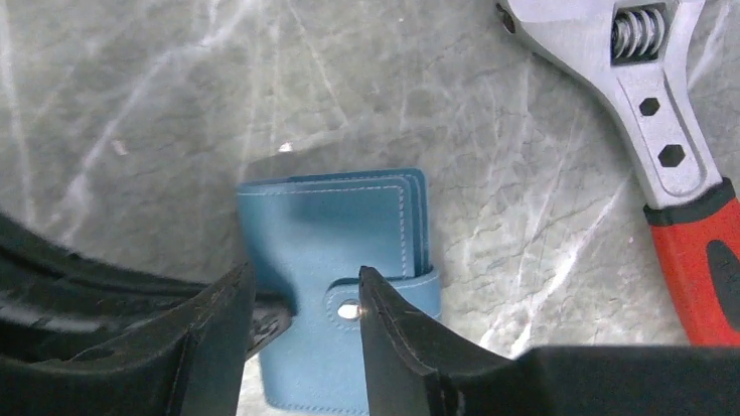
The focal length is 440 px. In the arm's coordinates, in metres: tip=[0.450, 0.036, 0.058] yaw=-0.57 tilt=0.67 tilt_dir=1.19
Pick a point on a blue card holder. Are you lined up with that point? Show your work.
Blue card holder: pixel (329, 224)
Going straight down, the gripper lands at: (317, 249)
Error right in the picture ≈ 0.005 m
Error up in the picture ≈ 0.011 m
Picture right, in the arm's axes = (cos(yaw), sin(yaw)) = (cos(-0.57), sin(-0.57)) = (0.842, -0.540)
Picture up, in the arm's axes = (-sin(yaw), cos(yaw)) = (0.540, 0.842)
Move = error right · picture right + error up · picture up = 0.005 · (0.842, -0.540) + 0.011 · (0.540, 0.842) = (0.010, 0.007) m
Target = tip + move = (0.450, 0.036) + (0.010, 0.007) = (0.460, 0.043) m
Distance to move = √(0.010² + 0.007²) = 0.012 m
Lined up (within 0.02 m)? 0.012 < 0.02, so yes
